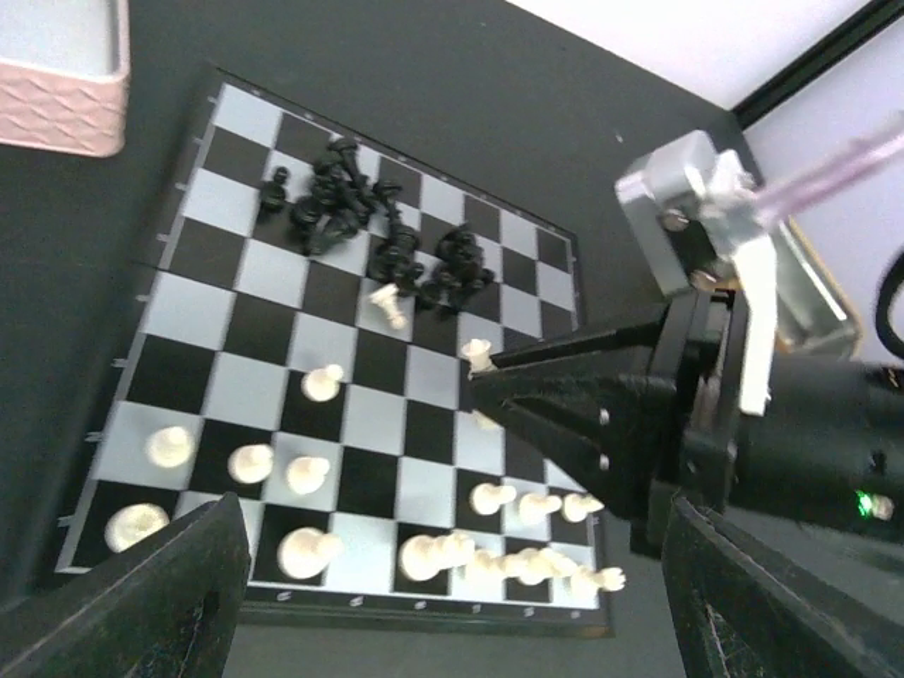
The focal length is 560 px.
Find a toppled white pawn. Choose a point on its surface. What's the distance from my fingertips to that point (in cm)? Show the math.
Where the fingertips would meet: pixel (457, 534), depth: about 9.6 cm
Toppled white pawn: pixel (305, 551), depth: about 22.9 cm
Forward = object depth - fingertip depth = 22.9 - 9.6 = 13.3 cm
Right of the fingertips: about -6.2 cm
Down from the fingertips: about 5.4 cm
Straight-line distance = sqrt(forward^2 + right^2 + down^2) = sqrt(13.3^2 + (-6.2)^2 + 5.4^2) = 15.6 cm
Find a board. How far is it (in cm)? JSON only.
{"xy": [236, 314], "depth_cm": 26.1}
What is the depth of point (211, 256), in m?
0.265
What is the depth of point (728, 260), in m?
0.149
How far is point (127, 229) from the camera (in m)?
0.264
